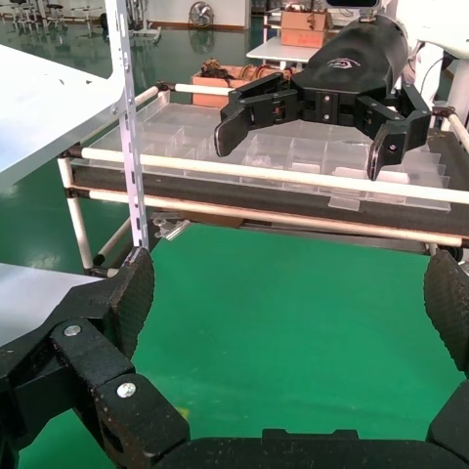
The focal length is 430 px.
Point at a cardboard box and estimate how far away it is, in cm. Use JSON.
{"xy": [306, 26], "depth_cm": 353.0}
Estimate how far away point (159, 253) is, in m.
0.78
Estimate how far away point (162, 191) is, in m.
1.09
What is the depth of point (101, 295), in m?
0.12
